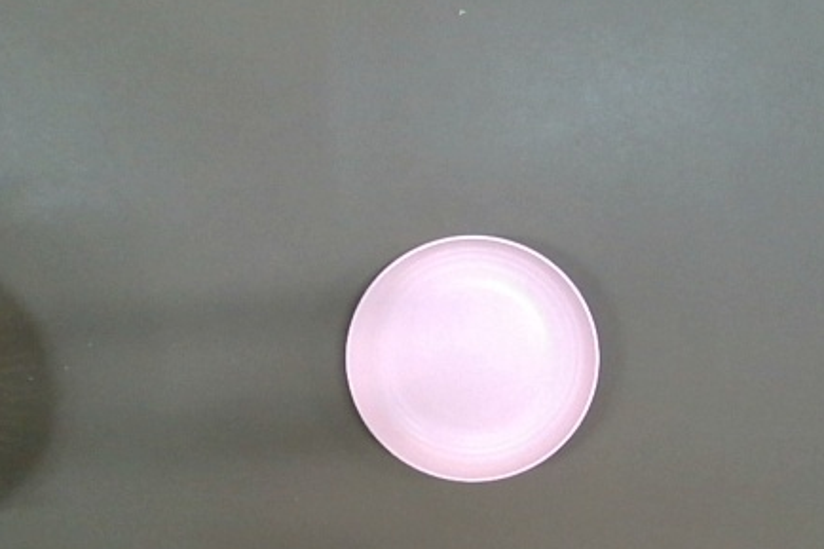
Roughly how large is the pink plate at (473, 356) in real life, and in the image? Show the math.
True size: about 20.0 cm
Edges: (344, 359), (600, 359)
Size in the image = 600 - 344 = 256 px
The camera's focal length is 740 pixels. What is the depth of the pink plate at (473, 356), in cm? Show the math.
Distance = focal length * true size / size in the image = 740 * 20.0 / 256 = 57.8 cm
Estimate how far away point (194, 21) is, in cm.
55.6
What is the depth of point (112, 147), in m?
0.57
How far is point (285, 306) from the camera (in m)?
0.59
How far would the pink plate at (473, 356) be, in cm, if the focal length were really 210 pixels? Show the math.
Distance = focal length * true size / size in the image = 210 * 20.0 / 256 = 16.4 cm
